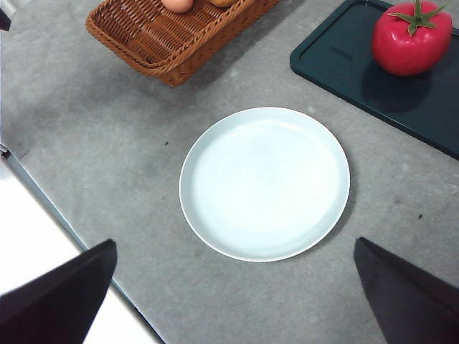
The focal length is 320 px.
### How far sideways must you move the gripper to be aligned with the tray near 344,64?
Something like 14 centimetres to the right.

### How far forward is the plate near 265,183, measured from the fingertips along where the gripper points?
23 centimetres forward.

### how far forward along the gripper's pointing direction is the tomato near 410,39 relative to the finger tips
26 centimetres from the fingertips.

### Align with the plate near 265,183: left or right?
Right, no doubt.

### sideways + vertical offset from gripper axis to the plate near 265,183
In the gripper's own frame, pointing the fingers straight at the plate near 265,183 calls for a shift of 3 centimetres to the right and 7 centimetres down.

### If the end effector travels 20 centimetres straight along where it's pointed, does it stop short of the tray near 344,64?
Yes

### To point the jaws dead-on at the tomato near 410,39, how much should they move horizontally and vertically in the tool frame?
Move 18 centimetres to the right and 8 centimetres up.

